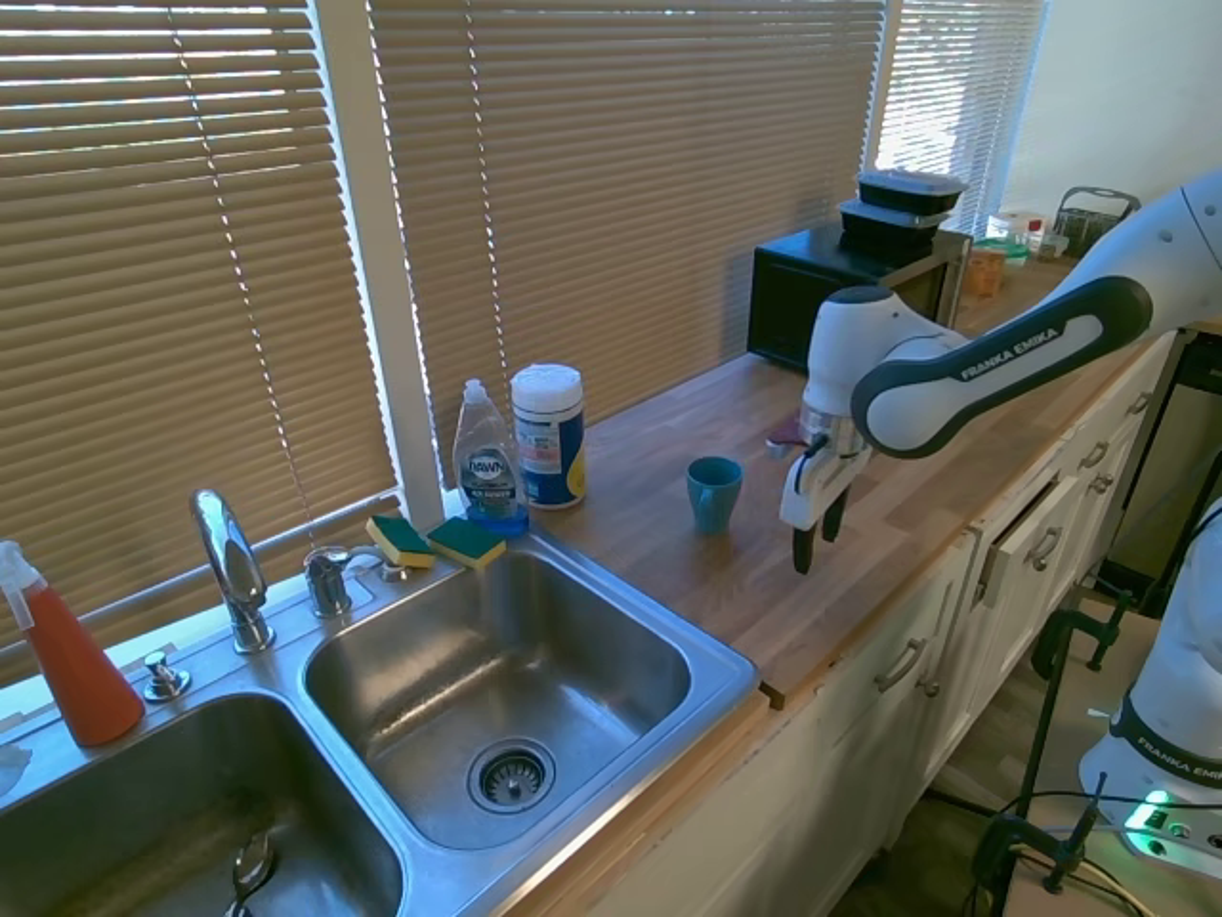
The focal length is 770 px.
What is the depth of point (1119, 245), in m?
0.644
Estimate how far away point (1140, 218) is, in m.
0.646
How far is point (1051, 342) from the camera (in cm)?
65.4
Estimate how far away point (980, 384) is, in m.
0.690
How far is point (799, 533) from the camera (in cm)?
93.0
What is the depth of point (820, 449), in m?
0.873
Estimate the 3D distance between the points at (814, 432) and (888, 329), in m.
0.141
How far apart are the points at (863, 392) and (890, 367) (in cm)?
3.4
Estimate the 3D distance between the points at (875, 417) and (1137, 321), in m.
0.220
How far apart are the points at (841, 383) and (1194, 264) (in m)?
0.317
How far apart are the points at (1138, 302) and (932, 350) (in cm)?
17.8
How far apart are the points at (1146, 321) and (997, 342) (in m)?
0.110
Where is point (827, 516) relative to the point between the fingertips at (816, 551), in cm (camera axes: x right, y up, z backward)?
1.9, 4.3, -1.5
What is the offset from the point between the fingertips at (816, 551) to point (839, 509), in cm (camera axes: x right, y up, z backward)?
3.0, 5.5, 0.0
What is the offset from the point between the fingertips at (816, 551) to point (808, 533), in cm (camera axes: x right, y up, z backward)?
-3.0, 3.0, 7.7
